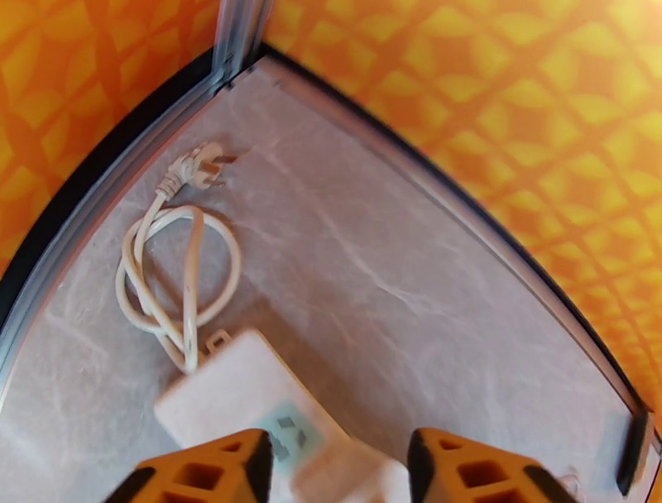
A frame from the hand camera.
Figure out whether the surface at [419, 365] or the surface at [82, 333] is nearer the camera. surface at [82, 333]
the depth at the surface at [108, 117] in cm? 19.9
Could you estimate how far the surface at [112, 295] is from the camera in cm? 18.6
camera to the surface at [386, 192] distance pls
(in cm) 27.1
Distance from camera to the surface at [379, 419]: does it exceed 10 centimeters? Yes.
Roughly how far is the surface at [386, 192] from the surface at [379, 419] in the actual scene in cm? 17.2
